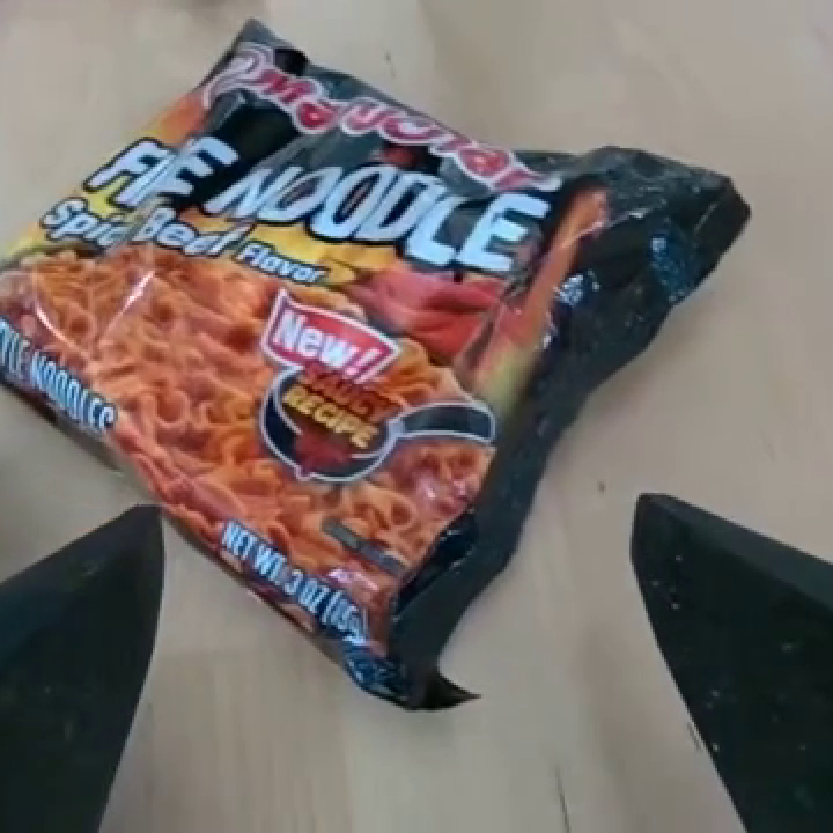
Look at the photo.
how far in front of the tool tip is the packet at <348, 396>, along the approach 1 in
